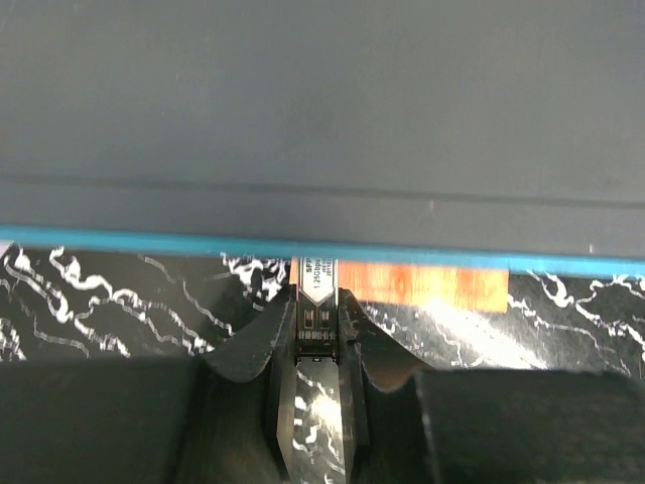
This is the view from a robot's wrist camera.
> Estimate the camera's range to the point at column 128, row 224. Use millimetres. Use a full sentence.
The point at column 128, row 224 has a depth from the camera of 121 mm.
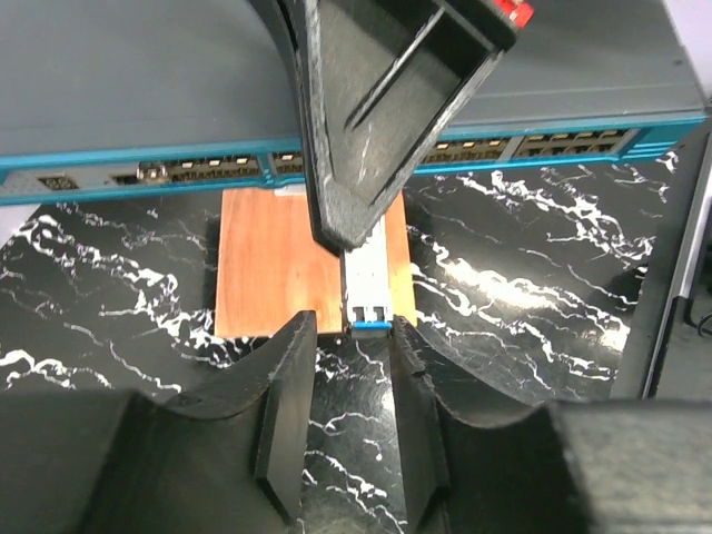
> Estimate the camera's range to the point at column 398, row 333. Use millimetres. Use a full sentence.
The point at column 398, row 333 has a depth from the camera of 121 mm.
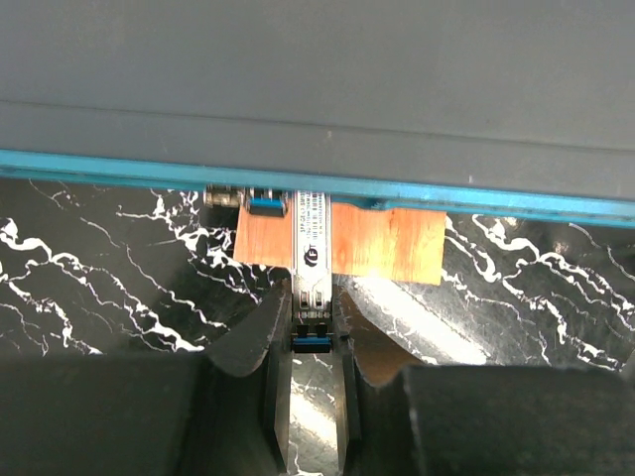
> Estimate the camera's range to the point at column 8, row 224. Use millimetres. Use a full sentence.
The point at column 8, row 224 has a depth from the camera of 415 mm.
